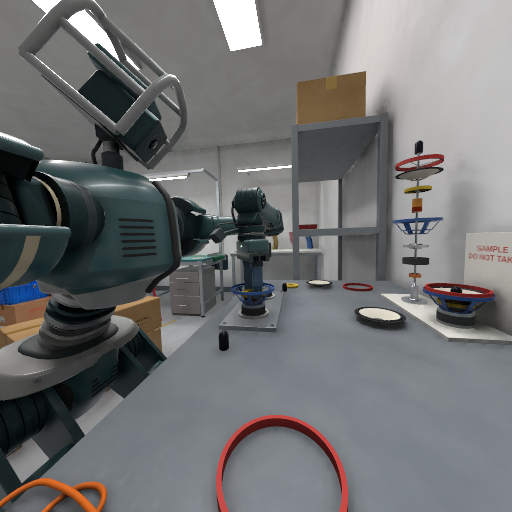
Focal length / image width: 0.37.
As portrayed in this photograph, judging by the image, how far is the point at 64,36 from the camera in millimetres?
1733

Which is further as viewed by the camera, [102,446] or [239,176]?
[239,176]

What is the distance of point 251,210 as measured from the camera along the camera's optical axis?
0.468m

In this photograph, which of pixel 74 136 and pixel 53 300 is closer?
pixel 53 300

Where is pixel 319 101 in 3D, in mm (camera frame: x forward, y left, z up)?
(971, -293, 713)

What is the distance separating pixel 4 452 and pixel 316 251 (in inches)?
118.41

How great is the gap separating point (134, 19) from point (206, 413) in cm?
257.9

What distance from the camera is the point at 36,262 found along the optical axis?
23.0 centimetres

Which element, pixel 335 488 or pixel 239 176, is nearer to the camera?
pixel 335 488

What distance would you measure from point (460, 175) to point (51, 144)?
530.9 cm

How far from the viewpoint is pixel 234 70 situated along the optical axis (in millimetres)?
2131

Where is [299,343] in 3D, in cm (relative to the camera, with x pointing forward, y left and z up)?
(38.1, -7.9, -15.9)

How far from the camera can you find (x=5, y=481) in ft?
1.007

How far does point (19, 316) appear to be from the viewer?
2594 mm

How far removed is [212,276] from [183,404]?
2954mm

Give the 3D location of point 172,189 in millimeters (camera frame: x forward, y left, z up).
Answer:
(4074, 1617, 1288)

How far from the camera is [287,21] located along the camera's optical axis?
5.463 feet

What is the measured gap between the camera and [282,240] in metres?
3.771

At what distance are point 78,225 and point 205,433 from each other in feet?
0.990

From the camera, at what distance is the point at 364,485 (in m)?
0.161

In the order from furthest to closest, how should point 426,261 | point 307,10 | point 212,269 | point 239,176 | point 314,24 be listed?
point 239,176 → point 212,269 → point 314,24 → point 307,10 → point 426,261

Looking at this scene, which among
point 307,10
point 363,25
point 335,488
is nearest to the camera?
point 335,488

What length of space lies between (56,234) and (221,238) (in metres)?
0.258
